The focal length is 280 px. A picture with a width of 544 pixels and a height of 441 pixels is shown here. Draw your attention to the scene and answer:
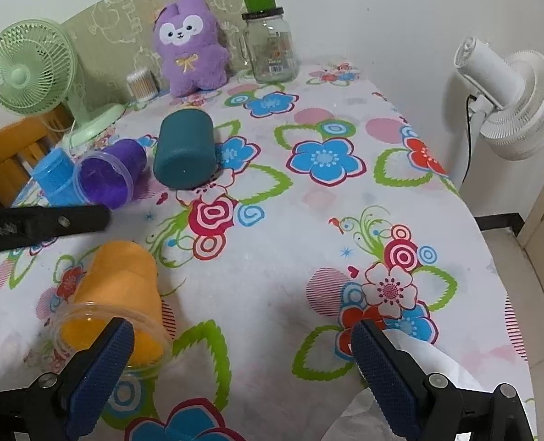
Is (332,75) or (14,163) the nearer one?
(332,75)

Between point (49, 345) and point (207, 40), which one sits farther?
point (207, 40)

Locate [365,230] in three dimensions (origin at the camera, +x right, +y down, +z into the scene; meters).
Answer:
(0.075, 0.007, 0.218)

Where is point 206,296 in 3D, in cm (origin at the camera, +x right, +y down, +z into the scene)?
(-4.8, 5.6, 19.9)

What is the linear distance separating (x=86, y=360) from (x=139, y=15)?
2.233 ft

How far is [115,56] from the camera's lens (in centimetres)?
51.6

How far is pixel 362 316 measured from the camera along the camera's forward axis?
17.0cm

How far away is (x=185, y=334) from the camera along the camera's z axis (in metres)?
0.179

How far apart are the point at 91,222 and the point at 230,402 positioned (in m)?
0.140

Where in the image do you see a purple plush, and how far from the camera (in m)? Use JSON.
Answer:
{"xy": [189, 49], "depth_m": 0.451}

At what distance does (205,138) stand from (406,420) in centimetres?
28.7

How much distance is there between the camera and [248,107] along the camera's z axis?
41.5cm

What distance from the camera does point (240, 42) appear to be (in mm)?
534

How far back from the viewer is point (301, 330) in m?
0.171

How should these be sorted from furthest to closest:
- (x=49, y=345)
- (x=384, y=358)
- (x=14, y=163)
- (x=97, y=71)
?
(x=14, y=163), (x=97, y=71), (x=49, y=345), (x=384, y=358)

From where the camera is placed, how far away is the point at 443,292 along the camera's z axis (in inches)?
6.69

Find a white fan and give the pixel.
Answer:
(510, 104)

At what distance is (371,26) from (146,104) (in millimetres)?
539

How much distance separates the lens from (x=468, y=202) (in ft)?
2.792
